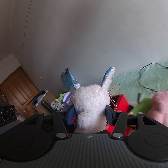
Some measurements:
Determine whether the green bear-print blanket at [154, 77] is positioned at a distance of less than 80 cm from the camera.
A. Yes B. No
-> A
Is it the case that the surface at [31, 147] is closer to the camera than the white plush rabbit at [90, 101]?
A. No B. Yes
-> B
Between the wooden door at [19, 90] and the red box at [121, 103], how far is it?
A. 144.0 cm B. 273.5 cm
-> B
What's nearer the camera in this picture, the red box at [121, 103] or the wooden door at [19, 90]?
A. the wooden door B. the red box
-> B
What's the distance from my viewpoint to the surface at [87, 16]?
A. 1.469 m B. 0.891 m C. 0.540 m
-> C
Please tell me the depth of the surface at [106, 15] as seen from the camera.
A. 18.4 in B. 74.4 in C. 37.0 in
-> A
